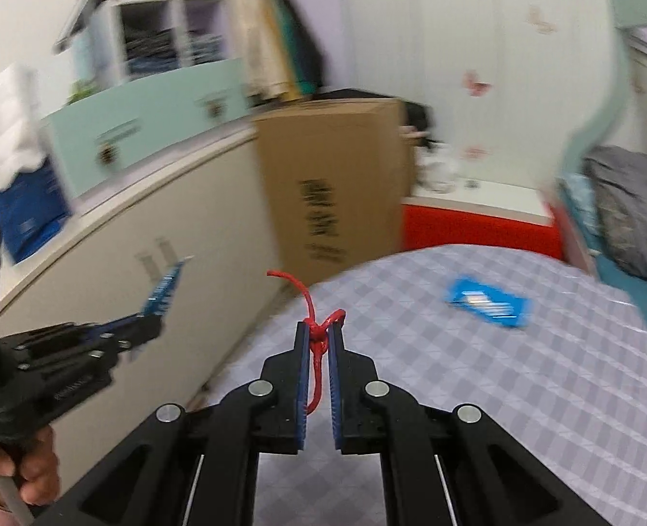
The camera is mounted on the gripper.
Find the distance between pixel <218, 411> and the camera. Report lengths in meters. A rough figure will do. approximately 0.07 m
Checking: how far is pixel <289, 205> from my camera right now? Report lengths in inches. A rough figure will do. approximately 42 in
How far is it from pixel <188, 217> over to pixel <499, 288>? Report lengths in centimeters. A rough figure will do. approximately 80 cm
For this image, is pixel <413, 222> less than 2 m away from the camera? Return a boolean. true
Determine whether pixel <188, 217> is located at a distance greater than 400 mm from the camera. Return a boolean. true
